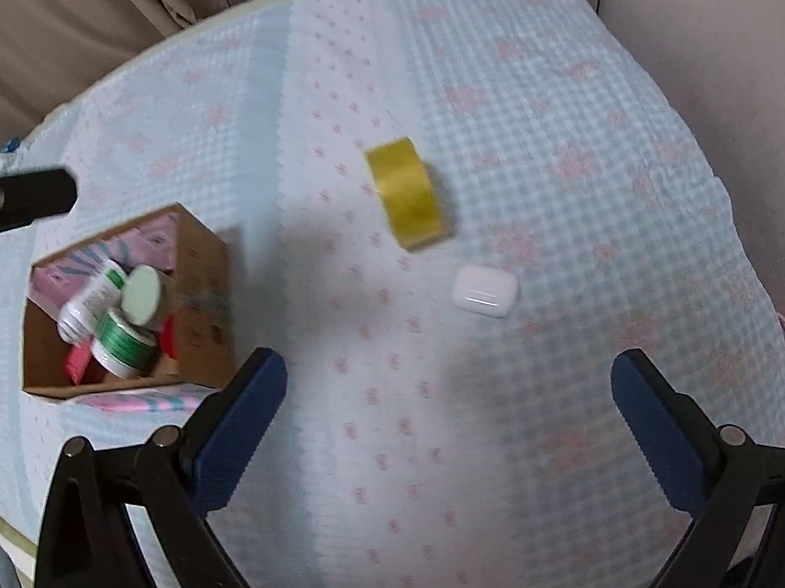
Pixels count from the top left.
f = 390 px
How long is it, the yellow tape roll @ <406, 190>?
91 millimeters
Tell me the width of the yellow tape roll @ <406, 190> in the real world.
41 millimeters
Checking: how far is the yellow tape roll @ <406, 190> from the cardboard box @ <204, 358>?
227 millimeters
